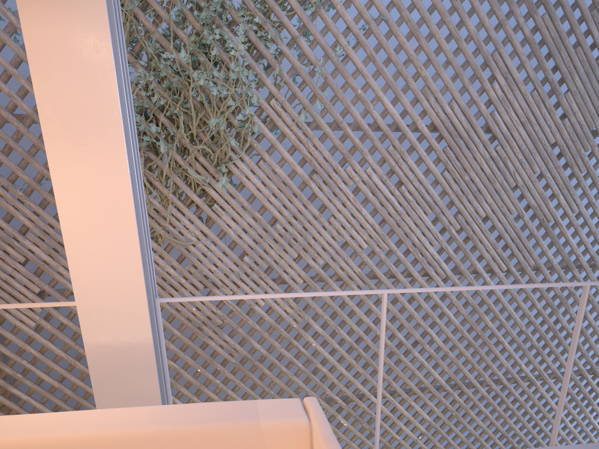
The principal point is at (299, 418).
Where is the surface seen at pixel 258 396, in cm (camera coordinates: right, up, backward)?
(-25, 13, -291)

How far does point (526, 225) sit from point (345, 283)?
119cm

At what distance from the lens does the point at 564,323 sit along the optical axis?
3275mm

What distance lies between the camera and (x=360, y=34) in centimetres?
232

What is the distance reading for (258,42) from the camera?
2233mm

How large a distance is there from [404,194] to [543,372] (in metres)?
1.62

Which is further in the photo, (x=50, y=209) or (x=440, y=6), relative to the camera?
(x=50, y=209)

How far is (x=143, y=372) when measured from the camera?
3.65 ft

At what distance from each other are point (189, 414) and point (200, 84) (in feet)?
6.38

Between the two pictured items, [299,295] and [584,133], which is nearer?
[299,295]

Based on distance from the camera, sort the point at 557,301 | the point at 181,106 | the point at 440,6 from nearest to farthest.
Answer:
the point at 181,106 < the point at 440,6 < the point at 557,301

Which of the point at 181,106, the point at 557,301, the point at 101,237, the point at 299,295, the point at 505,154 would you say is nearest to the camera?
the point at 101,237

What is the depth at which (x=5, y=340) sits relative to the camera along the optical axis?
98.3 inches

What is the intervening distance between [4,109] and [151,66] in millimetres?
668

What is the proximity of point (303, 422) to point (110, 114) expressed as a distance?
69 cm

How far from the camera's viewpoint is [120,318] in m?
1.06

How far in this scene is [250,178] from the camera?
245 cm

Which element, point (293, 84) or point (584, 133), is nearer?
point (293, 84)

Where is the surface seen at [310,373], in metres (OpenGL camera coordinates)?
(0.07, 0.27, -2.94)

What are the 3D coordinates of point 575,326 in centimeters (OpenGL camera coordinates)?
(77, 26, -135)

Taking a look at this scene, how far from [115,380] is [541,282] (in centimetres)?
301

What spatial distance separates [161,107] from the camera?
2274mm

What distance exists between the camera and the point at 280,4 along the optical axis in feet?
7.36
